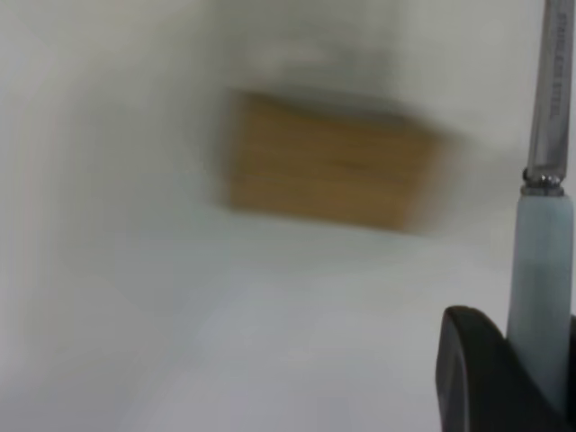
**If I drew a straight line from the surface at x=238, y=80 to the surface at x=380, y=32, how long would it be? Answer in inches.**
About 1.8 in apart.

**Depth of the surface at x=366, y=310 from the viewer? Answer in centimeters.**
It's 20.9 cm away.

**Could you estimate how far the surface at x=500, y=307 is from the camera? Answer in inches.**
It's about 8.5 in away.

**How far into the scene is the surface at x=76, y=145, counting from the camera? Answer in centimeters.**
Depth: 17.1 cm.

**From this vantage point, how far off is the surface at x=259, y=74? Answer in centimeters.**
It's about 16.9 cm away.

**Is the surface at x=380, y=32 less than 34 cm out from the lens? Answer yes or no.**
Yes

